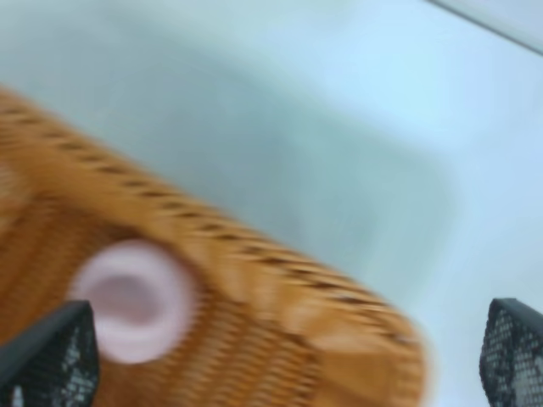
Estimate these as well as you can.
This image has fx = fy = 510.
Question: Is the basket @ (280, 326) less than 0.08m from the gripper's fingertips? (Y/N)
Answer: N

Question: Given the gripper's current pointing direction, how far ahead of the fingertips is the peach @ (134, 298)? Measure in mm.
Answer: 146mm.

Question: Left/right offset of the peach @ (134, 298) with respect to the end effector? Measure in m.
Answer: 0.080m left, roughly.

